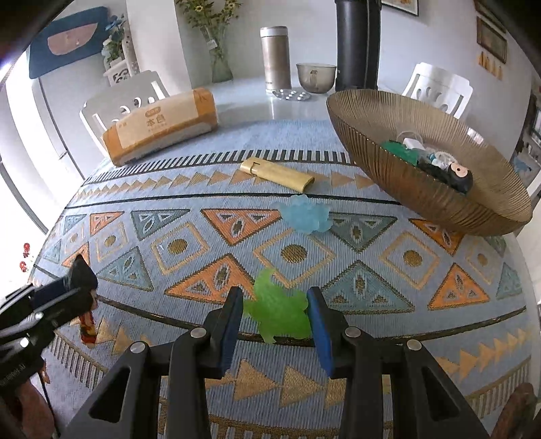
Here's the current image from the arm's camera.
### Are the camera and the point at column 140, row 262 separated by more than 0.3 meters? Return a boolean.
false

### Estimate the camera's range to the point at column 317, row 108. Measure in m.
0.351 meters

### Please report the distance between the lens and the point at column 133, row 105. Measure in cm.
49.7 centimeters

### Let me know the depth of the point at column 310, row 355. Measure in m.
0.112 meters

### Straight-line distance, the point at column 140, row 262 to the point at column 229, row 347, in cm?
13.4 centimeters

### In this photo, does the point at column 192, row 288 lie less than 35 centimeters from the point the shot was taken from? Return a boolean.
true

